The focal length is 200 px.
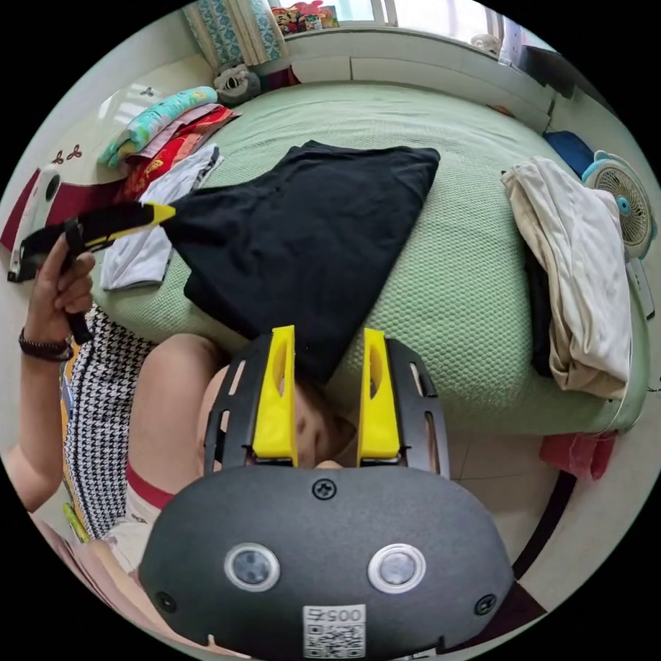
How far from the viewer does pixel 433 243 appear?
21.0 cm

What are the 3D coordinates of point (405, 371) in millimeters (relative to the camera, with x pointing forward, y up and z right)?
(86, -18, 34)

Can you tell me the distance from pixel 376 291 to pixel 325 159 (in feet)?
0.920

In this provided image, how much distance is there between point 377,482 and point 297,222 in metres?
0.275

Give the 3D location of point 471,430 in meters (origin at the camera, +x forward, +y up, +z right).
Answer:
(0.204, -0.130, 0.184)

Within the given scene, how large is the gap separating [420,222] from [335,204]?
0.115m

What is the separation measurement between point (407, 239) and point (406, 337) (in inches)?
4.69

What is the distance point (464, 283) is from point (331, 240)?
161 mm

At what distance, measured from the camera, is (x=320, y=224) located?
237 mm

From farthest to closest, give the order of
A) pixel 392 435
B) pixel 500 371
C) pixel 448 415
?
pixel 448 415 > pixel 500 371 > pixel 392 435

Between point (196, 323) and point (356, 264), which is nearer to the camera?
point (356, 264)

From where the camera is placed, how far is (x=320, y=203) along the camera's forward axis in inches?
9.85

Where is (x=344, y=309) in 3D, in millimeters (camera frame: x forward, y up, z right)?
(200, 21, 14)

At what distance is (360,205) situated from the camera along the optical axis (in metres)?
0.242

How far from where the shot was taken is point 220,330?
244 mm

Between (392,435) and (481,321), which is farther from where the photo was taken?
(481,321)

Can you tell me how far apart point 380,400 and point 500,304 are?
206 millimetres

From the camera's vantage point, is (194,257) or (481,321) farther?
(194,257)

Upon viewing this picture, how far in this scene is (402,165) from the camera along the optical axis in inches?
9.92

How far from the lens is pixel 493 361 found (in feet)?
0.545

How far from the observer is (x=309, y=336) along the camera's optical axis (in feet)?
0.664

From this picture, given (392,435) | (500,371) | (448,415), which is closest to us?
(392,435)

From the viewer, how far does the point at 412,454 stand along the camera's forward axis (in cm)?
5.6
